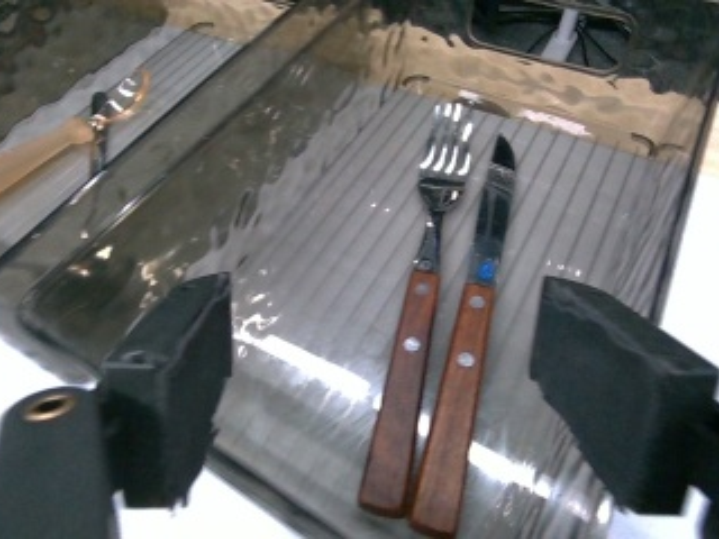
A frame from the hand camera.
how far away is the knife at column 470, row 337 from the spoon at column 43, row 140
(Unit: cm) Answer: 27.7
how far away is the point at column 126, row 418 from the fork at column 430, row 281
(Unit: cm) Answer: 16.8
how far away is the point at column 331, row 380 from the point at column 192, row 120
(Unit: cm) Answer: 12.0
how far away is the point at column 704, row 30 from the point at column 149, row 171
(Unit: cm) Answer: 24.8
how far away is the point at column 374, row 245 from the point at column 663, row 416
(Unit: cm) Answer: 17.6
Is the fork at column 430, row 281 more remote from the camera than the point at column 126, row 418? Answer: yes
